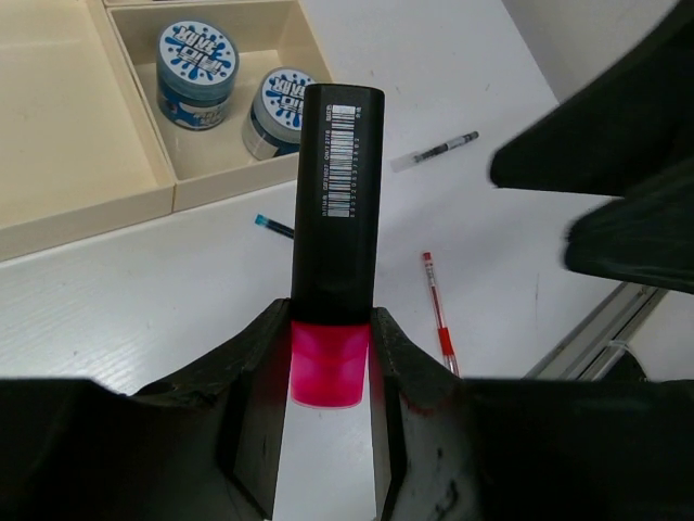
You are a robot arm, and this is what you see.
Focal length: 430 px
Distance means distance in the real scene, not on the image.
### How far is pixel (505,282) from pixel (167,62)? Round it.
42 centimeters

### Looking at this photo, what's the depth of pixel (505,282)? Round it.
52 centimeters

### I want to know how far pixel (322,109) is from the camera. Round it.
12 centimeters

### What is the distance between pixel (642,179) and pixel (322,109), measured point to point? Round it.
13 centimeters

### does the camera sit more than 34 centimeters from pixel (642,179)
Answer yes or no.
No

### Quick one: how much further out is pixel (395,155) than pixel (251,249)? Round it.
9 centimeters

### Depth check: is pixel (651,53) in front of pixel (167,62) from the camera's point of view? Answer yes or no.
Yes

